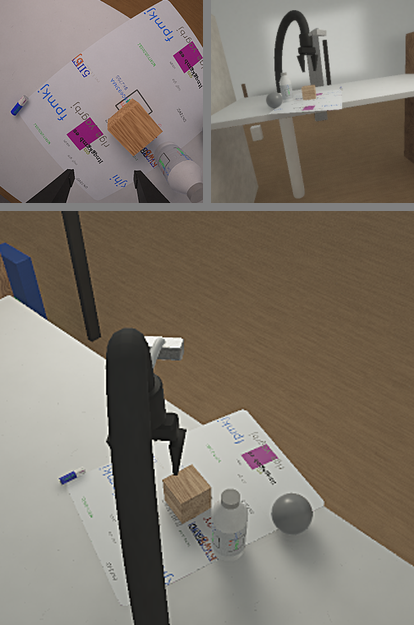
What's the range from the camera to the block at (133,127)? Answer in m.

Roughly 0.228 m from the viewpoint.

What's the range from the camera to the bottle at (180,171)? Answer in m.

Roughly 0.191 m from the viewpoint.

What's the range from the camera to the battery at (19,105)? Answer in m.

Roughly 0.283 m from the viewpoint.

